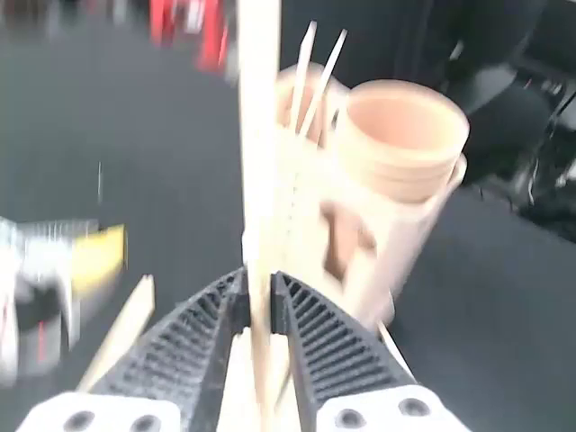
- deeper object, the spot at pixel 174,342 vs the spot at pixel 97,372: spot at pixel 97,372
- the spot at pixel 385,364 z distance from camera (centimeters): 9
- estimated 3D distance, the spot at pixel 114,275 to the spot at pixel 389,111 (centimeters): 26
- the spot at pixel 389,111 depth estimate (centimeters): 27
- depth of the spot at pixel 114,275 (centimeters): 35
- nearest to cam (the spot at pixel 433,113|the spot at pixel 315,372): spot at pixel 315,372
